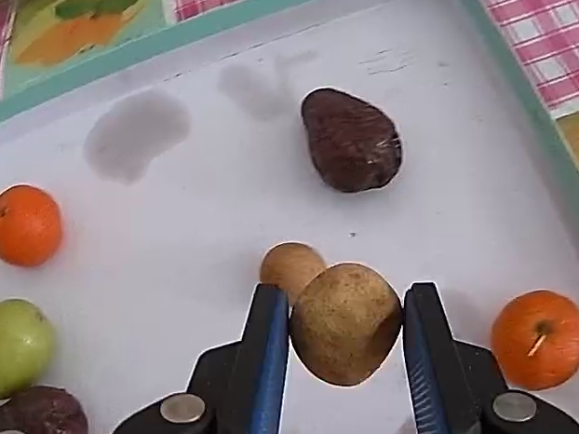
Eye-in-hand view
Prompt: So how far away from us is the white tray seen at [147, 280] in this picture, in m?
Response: 0.237 metres.

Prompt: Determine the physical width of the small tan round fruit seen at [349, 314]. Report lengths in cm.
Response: 2.4 centimetres.

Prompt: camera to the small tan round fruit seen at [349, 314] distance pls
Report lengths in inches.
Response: 4.3 inches.

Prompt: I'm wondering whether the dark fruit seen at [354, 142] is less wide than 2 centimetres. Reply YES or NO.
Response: NO.

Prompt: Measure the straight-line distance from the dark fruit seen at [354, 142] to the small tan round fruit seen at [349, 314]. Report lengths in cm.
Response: 11.8 centimetres.

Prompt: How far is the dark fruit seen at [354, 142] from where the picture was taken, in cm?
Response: 22.1 centimetres.

